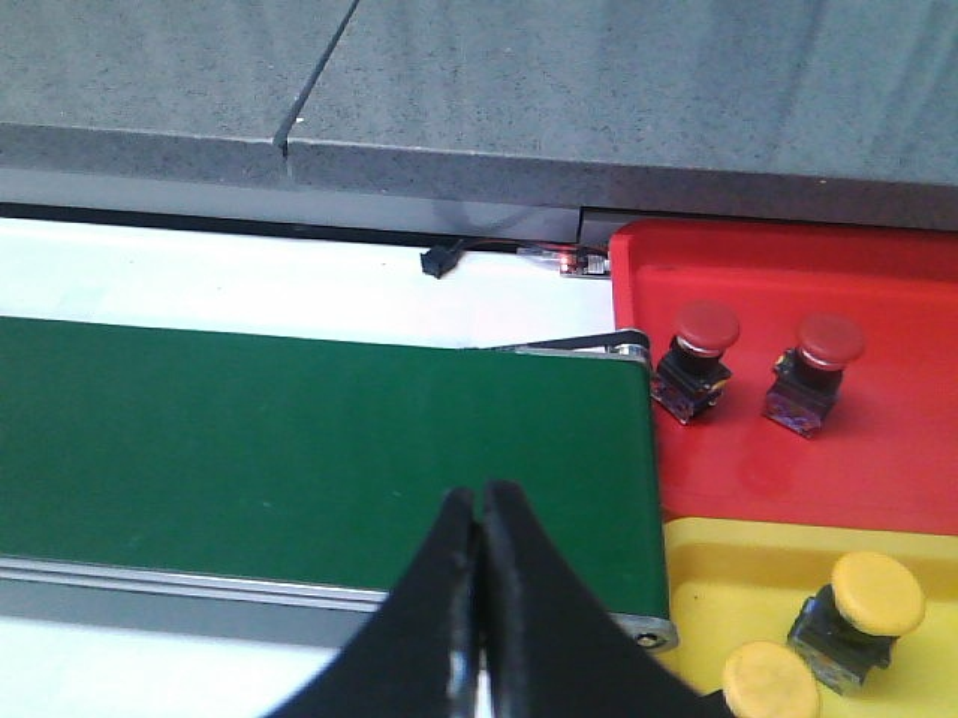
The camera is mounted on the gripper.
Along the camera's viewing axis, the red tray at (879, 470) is 45cm out.
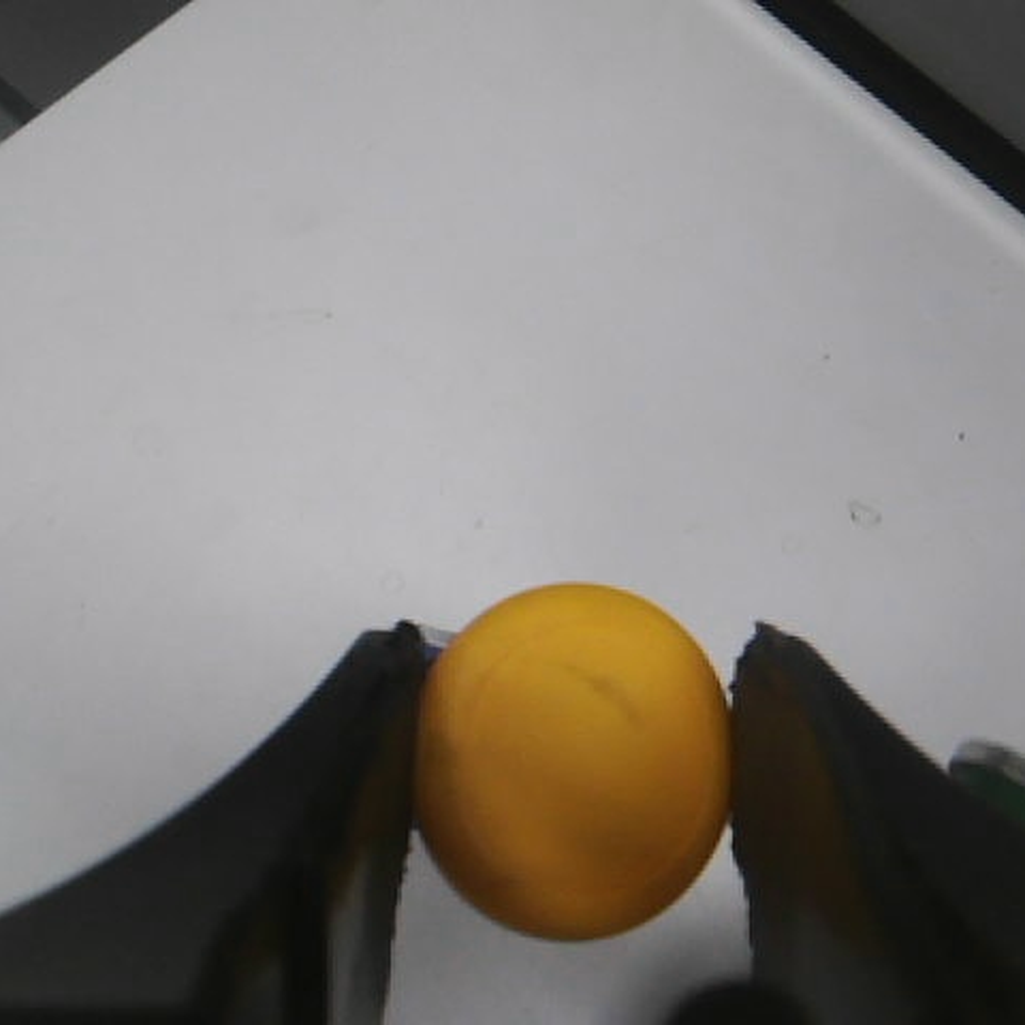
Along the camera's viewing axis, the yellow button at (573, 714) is 12cm out.
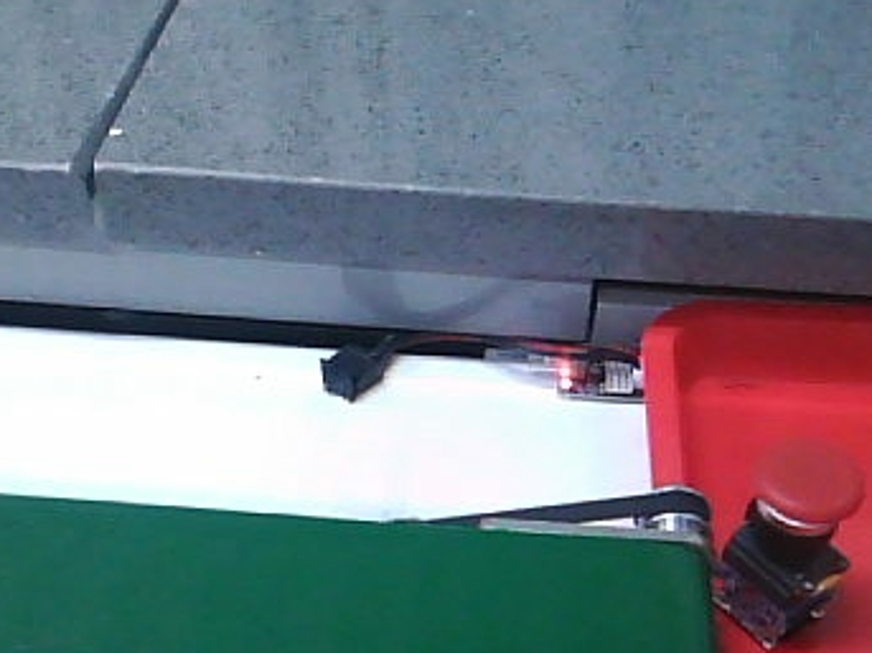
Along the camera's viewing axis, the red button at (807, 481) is 43cm out.
